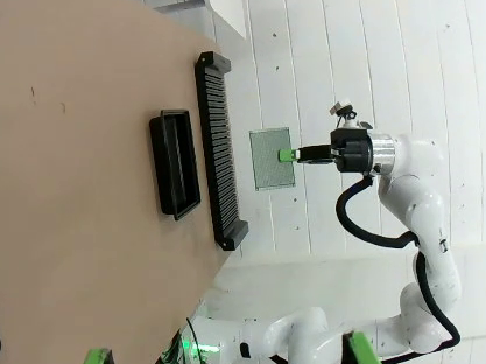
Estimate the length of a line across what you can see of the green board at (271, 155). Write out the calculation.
True size ≈ 11.3 cm
Opposite edges: (268, 130), (275, 188)
Apparent size = √((275 − 268)² + (188 − 130)²) = 58 px
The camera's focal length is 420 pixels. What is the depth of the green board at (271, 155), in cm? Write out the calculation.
Distance from the camera = focal length × true size / apparent size = 420 × 11.3 / 58 = 81.8 cm
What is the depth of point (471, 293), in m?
1.999
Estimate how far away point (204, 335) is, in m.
1.168
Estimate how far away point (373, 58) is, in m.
1.872
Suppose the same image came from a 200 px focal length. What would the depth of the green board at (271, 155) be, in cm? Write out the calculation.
Distance from the camera = focal length × true size / apparent size = 200 × 11.3 / 58 = 39.0 cm
